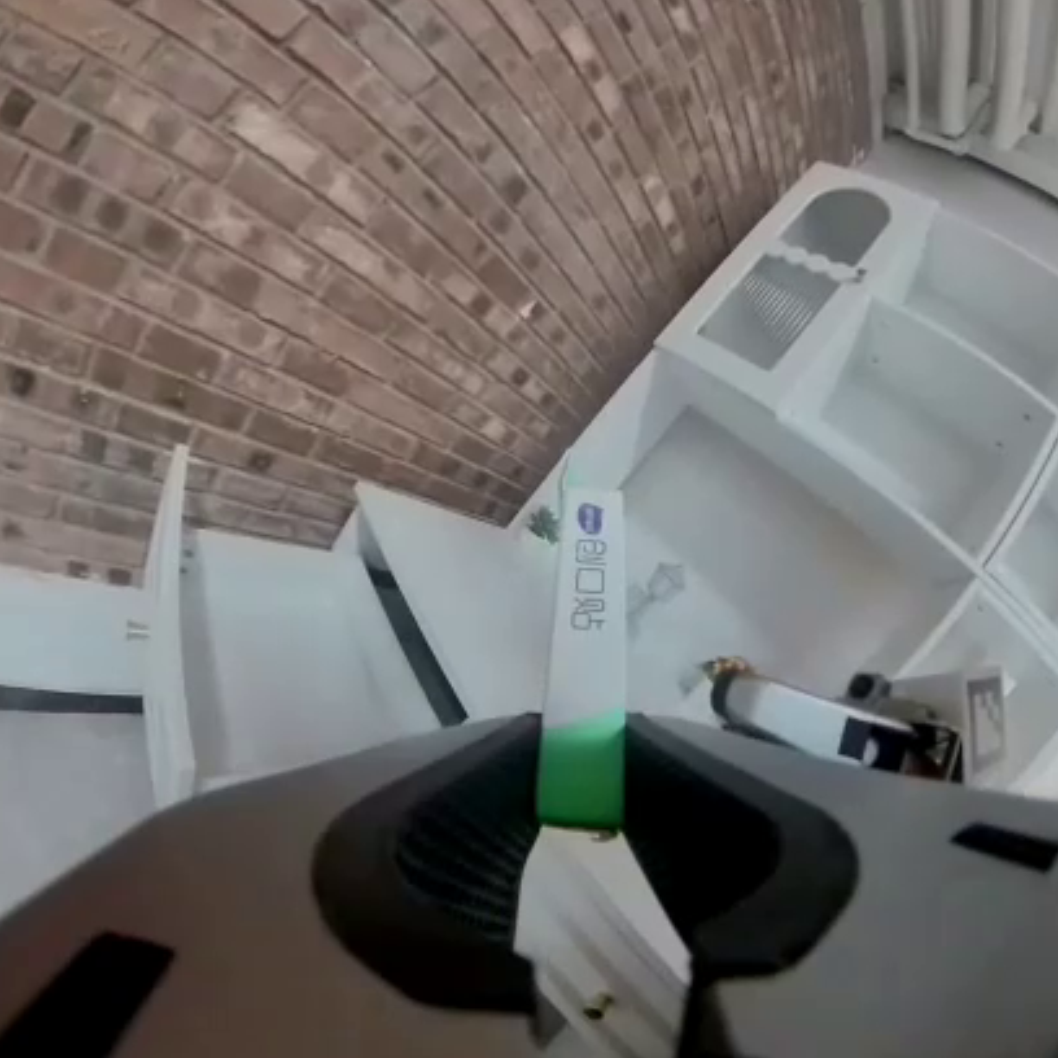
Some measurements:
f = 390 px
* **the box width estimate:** 2.0 centimetres
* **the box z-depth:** 10.9 centimetres
